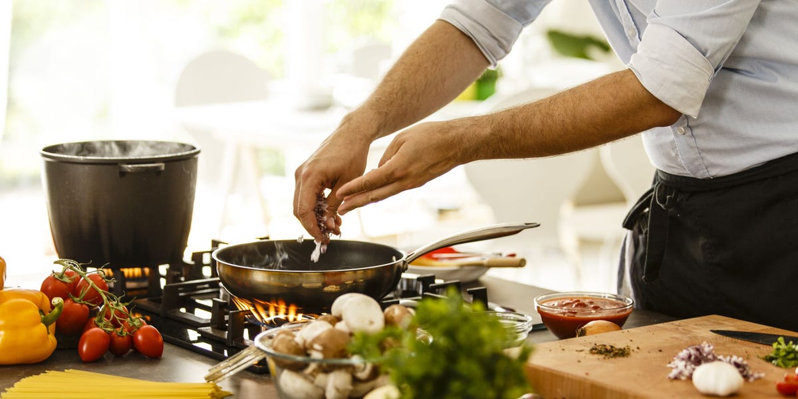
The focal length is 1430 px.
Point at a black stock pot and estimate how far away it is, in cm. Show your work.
Position in the image: (120, 201)
Opposite edges: (45, 196), (192, 204)
Span in the image = sqrt((192 - 45)**2 + (204 - 196)**2) = 147 px
Real span ~ 22.0 cm
Depth = focal length * real span / span in the image = 1430 * 22.0 / 147 = 214.0 cm
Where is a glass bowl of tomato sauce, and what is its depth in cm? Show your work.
Position in the image: (581, 310)
Opposite edges: (538, 312), (632, 306)
Span in the image = sqrt((632 - 538)**2 + (312 - 306)**2) = 94 px
Real span ~ 12.8 cm
Depth = focal length * real span / span in the image = 1430 * 12.8 / 94 = 194.7 cm
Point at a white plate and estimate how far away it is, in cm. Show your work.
Position in the image: (450, 272)
Opposite edges: (407, 270), (486, 272)
Span in the image = sqrt((486 - 407)**2 + (272 - 270)**2) = 79 px
Real span ~ 12.7 cm
Depth = focal length * real span / span in the image = 1430 * 12.7 / 79 = 229.9 cm
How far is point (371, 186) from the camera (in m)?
1.96
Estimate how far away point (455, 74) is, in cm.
239.9
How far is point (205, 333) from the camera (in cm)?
190.6
